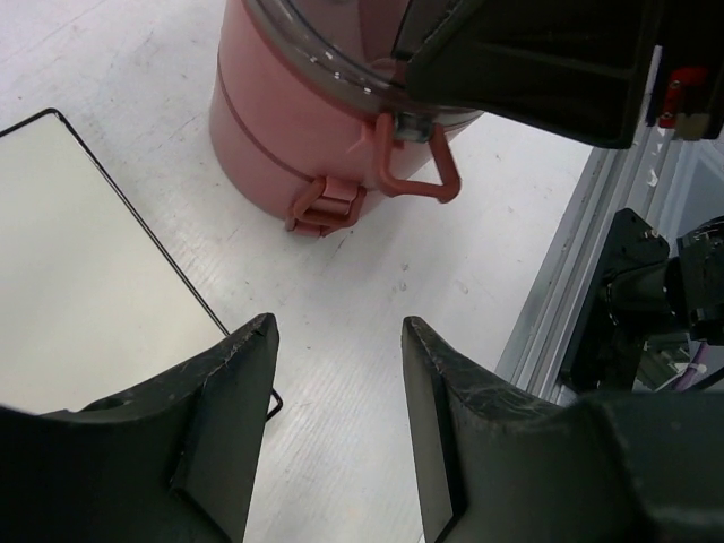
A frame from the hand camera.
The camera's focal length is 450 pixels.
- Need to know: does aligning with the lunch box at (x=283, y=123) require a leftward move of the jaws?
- Yes.
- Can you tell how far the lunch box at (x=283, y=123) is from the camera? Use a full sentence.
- From the viewpoint of this photo, the lunch box at (x=283, y=123) is 0.212 m away.
